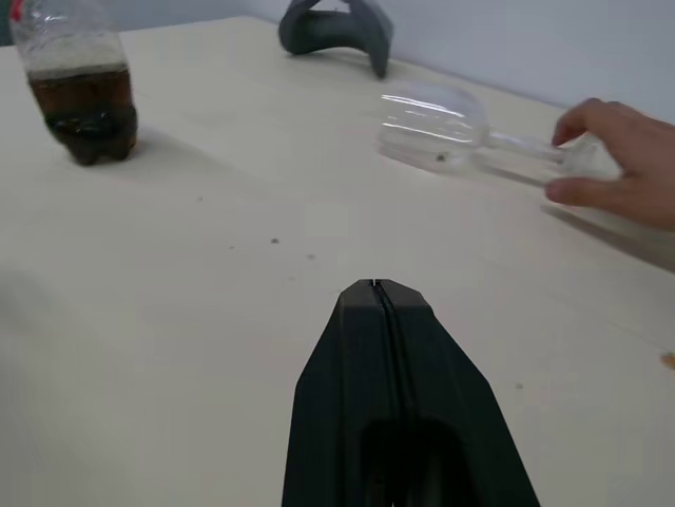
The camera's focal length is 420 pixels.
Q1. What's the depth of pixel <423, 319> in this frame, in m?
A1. 0.073

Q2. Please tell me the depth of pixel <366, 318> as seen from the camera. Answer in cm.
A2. 7.4

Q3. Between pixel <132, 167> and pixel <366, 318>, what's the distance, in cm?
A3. 31.2

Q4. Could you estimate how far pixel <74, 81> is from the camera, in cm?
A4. 29.0

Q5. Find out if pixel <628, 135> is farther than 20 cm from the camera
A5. Yes

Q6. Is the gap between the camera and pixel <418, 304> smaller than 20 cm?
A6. Yes

